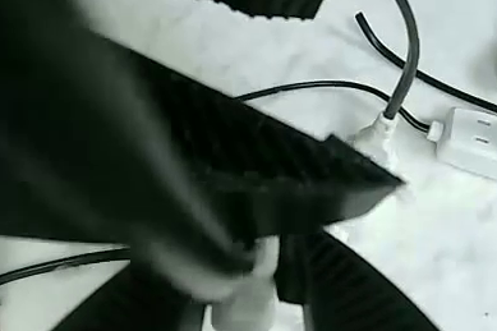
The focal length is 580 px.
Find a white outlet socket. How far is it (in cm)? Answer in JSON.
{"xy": [470, 139], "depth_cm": 30.5}
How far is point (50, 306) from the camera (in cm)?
25.5
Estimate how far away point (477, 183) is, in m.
0.313
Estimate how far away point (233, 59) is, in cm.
34.9
